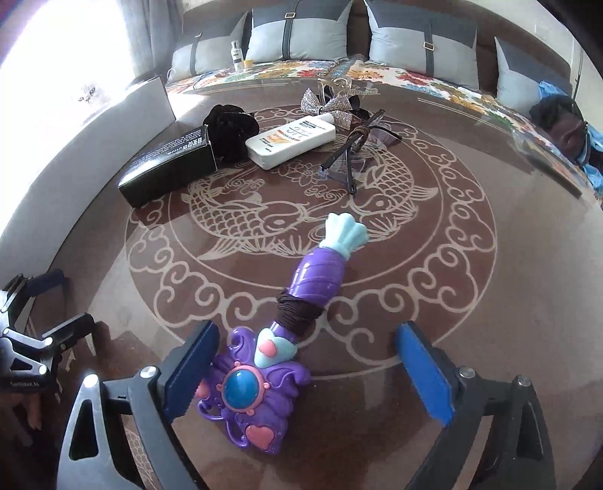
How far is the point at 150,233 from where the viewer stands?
0.168 metres

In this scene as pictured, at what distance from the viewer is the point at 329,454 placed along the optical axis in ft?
0.272

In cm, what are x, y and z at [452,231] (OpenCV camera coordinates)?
(11.0, -2.0, 14.8)

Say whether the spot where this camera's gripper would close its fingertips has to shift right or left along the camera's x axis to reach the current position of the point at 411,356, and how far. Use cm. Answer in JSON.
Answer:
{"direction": "right", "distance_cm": 4.7}

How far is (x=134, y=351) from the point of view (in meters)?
0.114

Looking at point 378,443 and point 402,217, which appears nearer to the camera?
point 378,443

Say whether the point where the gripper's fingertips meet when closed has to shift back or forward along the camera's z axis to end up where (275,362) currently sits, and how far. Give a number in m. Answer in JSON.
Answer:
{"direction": "back", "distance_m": 0.032}

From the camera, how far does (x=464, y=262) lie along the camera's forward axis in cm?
13.3

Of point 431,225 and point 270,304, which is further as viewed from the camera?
point 431,225

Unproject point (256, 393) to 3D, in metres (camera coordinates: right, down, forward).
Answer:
(-0.021, 0.059, 0.087)

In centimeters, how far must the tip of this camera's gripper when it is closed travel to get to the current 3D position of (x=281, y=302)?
3.0

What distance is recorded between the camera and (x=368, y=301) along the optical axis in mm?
125

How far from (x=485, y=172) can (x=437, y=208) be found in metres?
0.114

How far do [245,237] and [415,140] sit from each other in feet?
0.699

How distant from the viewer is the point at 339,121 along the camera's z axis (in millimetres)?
222

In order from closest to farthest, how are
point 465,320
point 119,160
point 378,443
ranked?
point 378,443, point 465,320, point 119,160

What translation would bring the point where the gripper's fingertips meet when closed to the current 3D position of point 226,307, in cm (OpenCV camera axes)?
(-4.8, -0.8, 0.0)

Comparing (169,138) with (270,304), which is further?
(169,138)

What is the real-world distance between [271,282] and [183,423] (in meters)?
0.102

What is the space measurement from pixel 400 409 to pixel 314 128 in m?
0.238

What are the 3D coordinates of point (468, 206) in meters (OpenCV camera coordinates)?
(0.140, -0.045, 0.160)

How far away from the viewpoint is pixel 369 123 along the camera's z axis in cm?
18.6

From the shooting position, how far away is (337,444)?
3.37 inches

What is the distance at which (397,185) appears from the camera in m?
0.176

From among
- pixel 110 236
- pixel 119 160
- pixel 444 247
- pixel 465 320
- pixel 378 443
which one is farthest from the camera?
pixel 119 160

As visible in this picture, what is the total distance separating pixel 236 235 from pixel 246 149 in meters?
0.099

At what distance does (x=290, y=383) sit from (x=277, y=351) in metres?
0.016
